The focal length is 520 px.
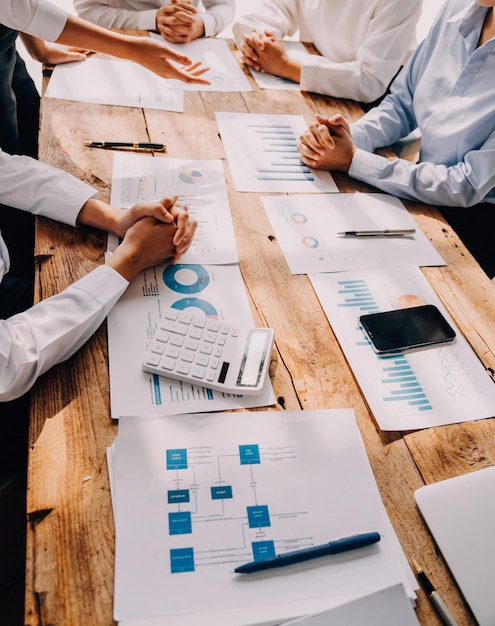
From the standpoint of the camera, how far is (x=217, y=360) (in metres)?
0.80

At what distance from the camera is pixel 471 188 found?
125 cm

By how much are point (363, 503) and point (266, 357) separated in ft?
0.83

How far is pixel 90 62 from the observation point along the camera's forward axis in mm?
1423

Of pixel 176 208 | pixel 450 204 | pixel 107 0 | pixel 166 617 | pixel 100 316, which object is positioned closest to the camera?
pixel 166 617

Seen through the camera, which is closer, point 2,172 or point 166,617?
point 166,617

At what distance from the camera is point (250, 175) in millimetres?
1185

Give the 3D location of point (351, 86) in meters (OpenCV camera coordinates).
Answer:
(0.31, -0.67, 1.52)

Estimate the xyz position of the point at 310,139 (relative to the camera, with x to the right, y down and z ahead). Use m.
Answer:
(0.15, -0.41, 1.23)

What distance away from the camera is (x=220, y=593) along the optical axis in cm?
59

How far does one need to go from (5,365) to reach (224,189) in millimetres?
609

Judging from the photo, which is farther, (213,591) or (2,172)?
(2,172)

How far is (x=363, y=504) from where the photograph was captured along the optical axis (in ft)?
2.25

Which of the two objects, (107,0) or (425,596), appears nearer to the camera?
(425,596)

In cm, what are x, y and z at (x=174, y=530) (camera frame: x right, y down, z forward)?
(-9, 26, 63)

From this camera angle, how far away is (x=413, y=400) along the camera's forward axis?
0.82 meters

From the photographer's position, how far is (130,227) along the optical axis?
97 cm

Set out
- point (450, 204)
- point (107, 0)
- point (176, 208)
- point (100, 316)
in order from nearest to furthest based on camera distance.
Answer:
point (100, 316), point (176, 208), point (450, 204), point (107, 0)

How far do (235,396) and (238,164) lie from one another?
64 centimetres

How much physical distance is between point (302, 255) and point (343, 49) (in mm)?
977

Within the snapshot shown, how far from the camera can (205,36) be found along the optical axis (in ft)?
5.37

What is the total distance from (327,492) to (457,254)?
65cm

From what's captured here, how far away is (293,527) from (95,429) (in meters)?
0.29
